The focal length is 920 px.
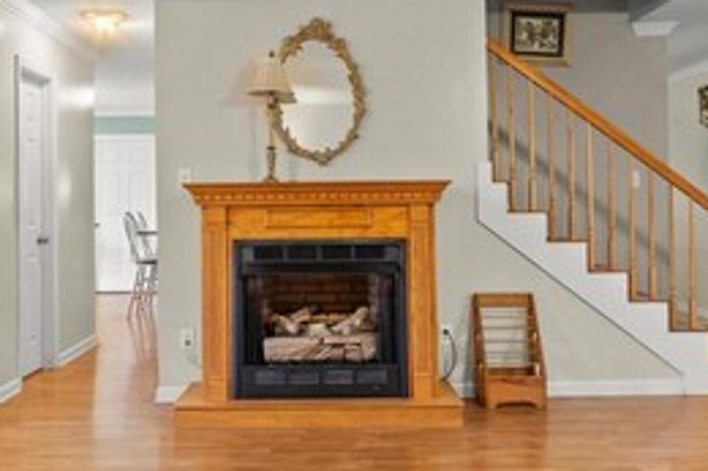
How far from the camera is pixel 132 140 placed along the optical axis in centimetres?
1227

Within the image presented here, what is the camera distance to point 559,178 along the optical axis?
6.12m

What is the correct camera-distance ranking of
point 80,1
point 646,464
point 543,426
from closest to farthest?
point 646,464
point 543,426
point 80,1

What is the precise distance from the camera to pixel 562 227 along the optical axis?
6.18 m

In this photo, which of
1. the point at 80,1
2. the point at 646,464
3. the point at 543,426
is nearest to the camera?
the point at 646,464

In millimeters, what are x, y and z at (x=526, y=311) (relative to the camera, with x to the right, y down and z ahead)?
(987, 432, 5380)

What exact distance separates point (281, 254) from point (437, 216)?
100 centimetres

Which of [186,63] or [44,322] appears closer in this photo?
[186,63]

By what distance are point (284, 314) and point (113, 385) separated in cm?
143

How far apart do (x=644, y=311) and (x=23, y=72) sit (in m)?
4.08

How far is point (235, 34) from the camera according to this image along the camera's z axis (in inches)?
206

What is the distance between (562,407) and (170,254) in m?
2.34

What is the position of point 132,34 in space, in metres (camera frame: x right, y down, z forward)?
(-1.64, -1.49, 6.64)

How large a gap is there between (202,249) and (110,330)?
12.7 ft

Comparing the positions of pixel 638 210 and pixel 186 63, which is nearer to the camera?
pixel 186 63

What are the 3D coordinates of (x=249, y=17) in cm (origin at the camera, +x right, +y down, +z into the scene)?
(-61, -126, 523)

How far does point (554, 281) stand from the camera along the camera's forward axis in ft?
17.8

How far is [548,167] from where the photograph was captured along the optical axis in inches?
222

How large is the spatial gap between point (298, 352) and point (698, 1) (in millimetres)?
3416

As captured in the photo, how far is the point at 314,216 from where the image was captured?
485 cm

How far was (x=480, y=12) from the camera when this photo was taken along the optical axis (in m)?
5.33

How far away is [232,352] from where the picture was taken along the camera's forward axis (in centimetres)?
482

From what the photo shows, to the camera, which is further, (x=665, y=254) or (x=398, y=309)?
(x=665, y=254)
